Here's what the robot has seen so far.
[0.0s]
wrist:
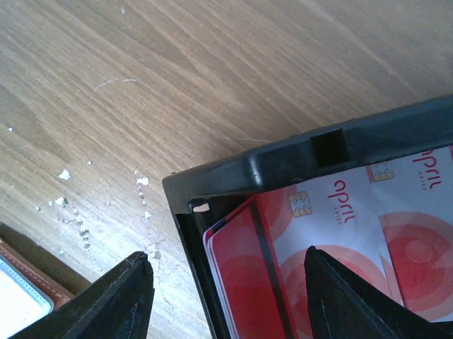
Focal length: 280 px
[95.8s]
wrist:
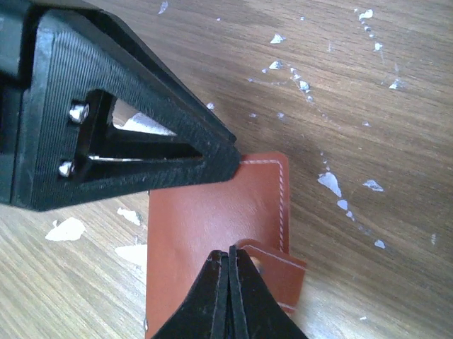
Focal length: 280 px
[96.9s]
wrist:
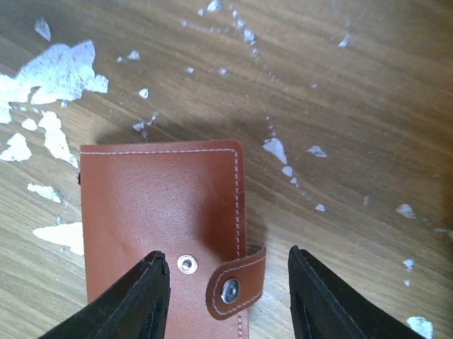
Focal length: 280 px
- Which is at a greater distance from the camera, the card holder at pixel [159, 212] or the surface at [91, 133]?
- the surface at [91, 133]
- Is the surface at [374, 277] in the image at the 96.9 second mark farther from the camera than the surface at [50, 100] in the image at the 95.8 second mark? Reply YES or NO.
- YES
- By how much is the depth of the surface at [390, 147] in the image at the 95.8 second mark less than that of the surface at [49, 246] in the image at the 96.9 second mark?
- 0.8 in
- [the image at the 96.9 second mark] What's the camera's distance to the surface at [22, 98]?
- approx. 5.5 in
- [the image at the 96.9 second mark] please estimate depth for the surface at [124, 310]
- approx. 2.4 in
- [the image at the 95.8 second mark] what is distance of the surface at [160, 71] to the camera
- approx. 4.7 in
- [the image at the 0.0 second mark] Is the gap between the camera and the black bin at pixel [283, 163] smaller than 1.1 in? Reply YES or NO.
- NO
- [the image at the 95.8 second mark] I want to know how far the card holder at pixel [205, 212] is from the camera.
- approx. 5.1 in
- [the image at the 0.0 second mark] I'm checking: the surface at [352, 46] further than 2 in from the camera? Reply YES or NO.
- YES
